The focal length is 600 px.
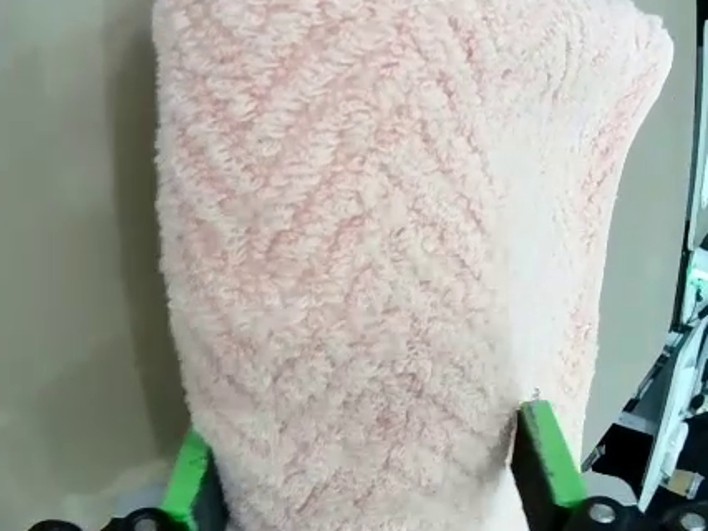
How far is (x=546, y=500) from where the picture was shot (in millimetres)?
106

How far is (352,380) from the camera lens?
0.367 ft

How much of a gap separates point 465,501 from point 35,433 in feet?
0.33

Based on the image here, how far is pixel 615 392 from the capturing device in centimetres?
51.8

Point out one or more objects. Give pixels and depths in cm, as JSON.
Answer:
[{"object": "towel", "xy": [380, 256], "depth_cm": 10.9}]

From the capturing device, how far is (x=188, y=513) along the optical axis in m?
0.10

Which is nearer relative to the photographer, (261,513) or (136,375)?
(261,513)

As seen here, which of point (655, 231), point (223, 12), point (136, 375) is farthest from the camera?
point (655, 231)

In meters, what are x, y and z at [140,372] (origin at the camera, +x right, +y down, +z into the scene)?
(-0.052, 0.026, 0.139)

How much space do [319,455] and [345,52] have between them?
0.248 ft

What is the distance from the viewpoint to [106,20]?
115 millimetres

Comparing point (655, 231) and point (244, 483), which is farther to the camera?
point (655, 231)

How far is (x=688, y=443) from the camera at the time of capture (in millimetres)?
1825

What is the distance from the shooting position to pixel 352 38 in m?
0.10

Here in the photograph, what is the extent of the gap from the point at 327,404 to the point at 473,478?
4.5 cm

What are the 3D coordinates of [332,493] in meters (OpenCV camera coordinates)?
(-0.005, 0.046, 0.117)

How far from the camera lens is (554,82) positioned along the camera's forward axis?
0.450 feet

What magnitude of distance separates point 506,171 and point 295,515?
85 mm
